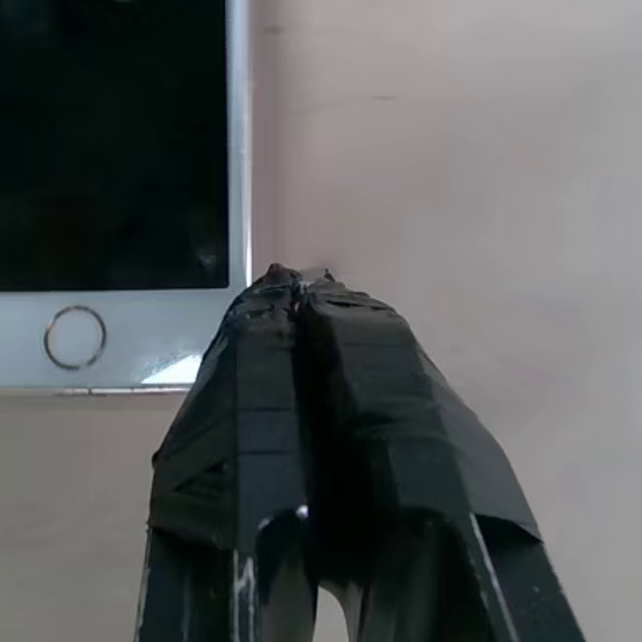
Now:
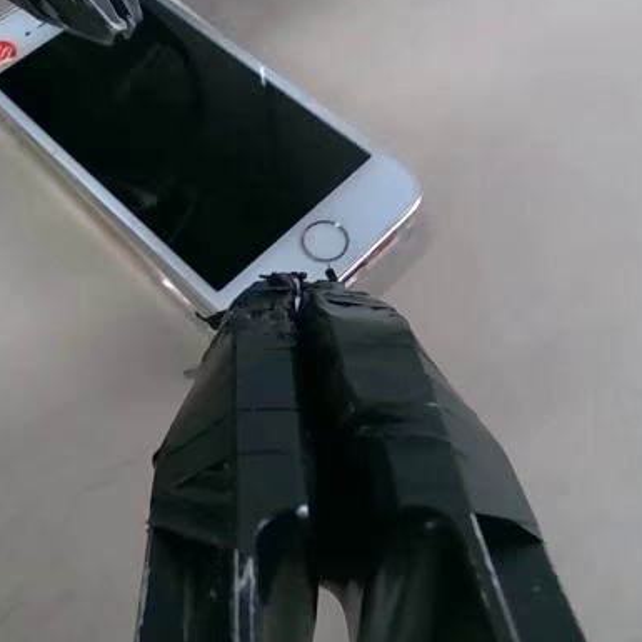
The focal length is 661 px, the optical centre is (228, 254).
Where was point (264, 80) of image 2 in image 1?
moved
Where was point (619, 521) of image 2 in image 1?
out of view
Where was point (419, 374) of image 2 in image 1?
on the gripper
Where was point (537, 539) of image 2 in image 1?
on the gripper
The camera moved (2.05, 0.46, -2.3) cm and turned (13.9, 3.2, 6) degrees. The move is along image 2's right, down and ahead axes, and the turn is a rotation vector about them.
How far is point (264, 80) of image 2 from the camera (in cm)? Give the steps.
Match in image 1: it moved, so can't triangulate
Depth by eye ≈ 16.1 cm
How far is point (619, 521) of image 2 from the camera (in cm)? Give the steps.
Match in image 1: out of view, so can't triangulate
Depth by eye ≈ 12.4 cm
